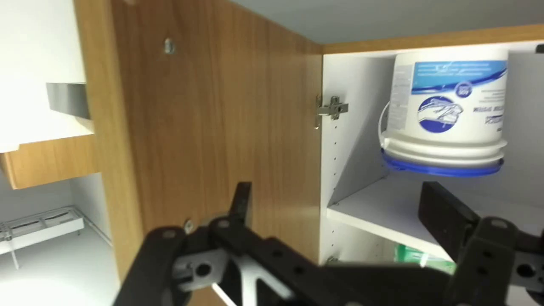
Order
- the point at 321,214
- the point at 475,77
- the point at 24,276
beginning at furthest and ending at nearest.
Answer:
the point at 24,276 → the point at 321,214 → the point at 475,77

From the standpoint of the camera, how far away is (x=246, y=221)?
13.0 cm

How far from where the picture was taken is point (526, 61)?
0.56 m

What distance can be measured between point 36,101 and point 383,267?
62.40 inches

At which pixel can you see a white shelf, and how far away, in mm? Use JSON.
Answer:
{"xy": [382, 202], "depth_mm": 647}

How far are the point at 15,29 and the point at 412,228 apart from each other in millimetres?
1533

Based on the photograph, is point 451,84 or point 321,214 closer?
point 451,84

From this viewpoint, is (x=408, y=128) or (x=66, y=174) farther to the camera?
(x=66, y=174)

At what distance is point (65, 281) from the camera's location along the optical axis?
218.8 cm

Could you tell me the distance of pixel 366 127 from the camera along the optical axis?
0.66 meters

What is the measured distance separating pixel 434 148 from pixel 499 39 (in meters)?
0.17

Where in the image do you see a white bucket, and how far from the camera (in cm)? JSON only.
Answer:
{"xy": [451, 102], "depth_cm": 46.0}

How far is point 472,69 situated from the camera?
1.463 feet

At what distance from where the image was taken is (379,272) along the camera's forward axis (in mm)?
93

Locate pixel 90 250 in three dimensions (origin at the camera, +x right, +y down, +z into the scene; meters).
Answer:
(-1.472, 0.787, 2.518)

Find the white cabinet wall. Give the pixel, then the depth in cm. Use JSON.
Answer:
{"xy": [356, 128], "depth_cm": 62.9}

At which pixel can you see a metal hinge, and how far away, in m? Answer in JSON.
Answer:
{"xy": [335, 107], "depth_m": 0.530}

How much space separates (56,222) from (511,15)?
3176 mm

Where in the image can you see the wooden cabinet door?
[213, 119]

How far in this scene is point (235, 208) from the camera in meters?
0.13

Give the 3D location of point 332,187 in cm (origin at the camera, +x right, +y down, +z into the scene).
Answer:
(11.8, 6.6, 61.4)

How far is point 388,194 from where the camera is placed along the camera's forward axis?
687 millimetres
